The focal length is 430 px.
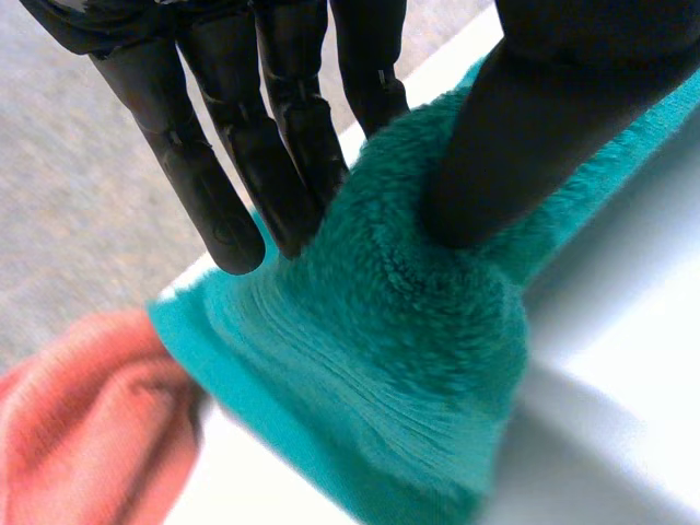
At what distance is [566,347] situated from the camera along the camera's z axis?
158mm

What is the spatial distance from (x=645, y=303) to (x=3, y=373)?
0.669 m

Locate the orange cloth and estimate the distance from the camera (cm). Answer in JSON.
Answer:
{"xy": [77, 427], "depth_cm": 21.9}

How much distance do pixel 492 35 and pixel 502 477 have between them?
1.916 feet

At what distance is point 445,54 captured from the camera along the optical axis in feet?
2.121

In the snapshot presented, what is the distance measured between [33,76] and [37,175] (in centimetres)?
11.2

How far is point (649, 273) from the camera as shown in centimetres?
16.3

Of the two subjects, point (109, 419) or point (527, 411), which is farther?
point (109, 419)

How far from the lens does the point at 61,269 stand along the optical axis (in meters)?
0.536

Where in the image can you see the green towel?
[416,351]

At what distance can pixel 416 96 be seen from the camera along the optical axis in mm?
560

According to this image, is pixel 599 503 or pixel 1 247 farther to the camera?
pixel 1 247

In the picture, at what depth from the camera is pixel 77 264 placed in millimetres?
543

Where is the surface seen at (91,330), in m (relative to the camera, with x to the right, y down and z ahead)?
(-0.140, 0.035, 0.231)

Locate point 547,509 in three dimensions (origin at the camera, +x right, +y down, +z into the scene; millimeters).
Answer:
(58, 72, 125)

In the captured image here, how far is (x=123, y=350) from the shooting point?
23.2 cm

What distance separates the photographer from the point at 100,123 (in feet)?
1.713

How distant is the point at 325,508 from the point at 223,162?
519 mm

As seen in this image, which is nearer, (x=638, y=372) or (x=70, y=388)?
(x=638, y=372)
